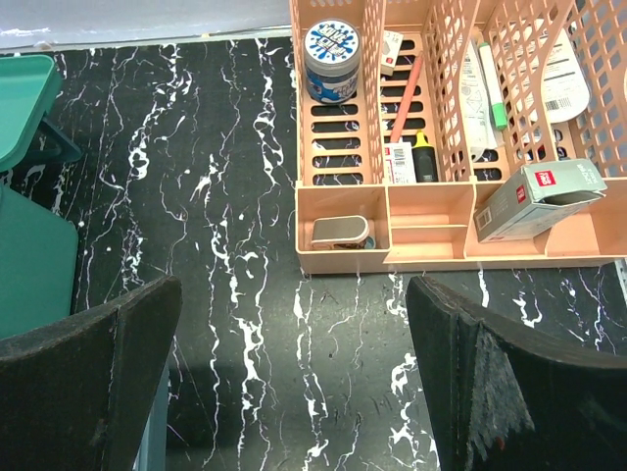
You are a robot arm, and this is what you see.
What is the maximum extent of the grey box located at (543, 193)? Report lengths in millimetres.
120 mm
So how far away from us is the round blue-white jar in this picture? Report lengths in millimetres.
418 mm
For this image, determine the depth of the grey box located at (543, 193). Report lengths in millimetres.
287 mm
